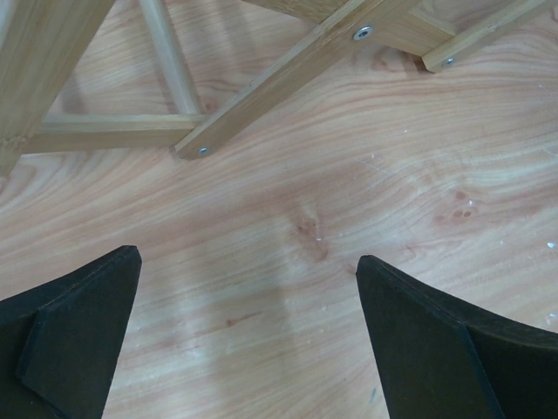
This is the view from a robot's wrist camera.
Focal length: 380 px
[request] How far apart are pixel [222, 363] and pixel [479, 53] in real space, point to point? No need to be exact.
[reply] 24 cm
[request] How distant is pixel [429, 215] from pixel [220, 185]? No need to be exact.
[reply] 12 cm
[request] Tell me the distance between the camera and pixel [183, 188]. No need to be exact.
[reply] 22 cm
[request] Pixel [222, 363] is how far from the camera? No need to be exact.
[reply] 21 cm
[request] how far pixel [112, 64] from pixel [259, 352]
No need to be exact.
[reply] 20 cm
[request] Where along the depth axis is pixel [479, 53], counting from the camera? No need to be exact.
[reply] 24 cm
